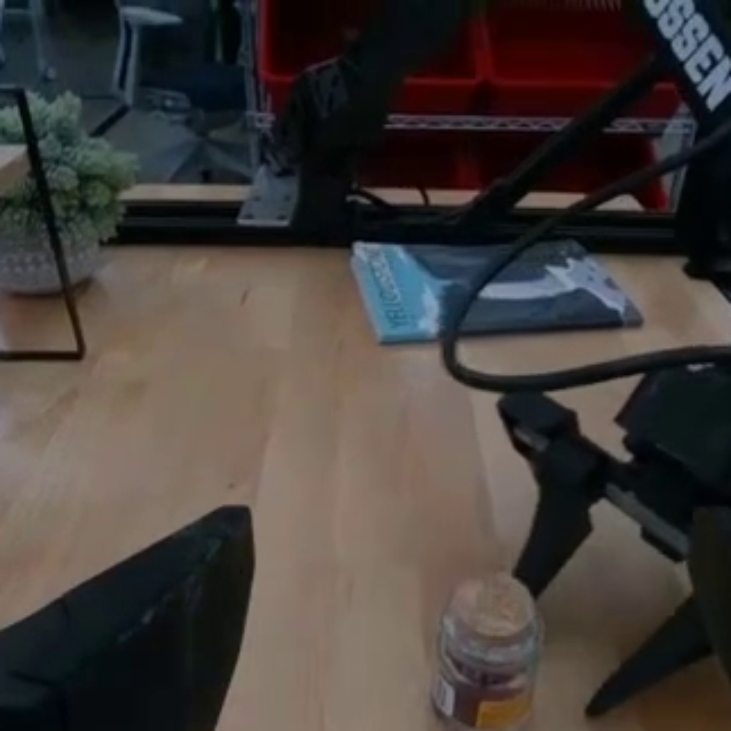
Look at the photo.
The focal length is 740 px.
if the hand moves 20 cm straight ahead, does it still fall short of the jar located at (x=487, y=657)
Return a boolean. False
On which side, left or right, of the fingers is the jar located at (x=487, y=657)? right
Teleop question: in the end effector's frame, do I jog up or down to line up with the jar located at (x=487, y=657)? Down
